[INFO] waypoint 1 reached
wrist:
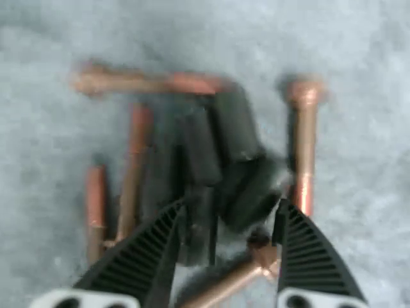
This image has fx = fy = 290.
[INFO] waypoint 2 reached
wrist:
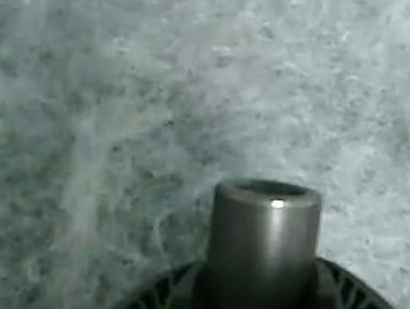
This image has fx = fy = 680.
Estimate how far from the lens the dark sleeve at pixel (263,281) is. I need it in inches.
4.6 in
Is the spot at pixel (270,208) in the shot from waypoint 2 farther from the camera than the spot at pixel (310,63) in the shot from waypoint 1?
nope
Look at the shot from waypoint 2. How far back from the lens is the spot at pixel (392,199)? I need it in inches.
6.6 in
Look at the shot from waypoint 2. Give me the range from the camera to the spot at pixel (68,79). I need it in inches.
7.1 in
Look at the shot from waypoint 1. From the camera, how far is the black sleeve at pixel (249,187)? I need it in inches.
4.9 in
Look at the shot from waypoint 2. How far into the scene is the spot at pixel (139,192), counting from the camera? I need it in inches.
6.6 in
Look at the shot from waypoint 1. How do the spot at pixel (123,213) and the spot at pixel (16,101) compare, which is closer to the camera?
the spot at pixel (123,213)
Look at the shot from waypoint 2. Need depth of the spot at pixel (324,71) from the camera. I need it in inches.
7.1 in
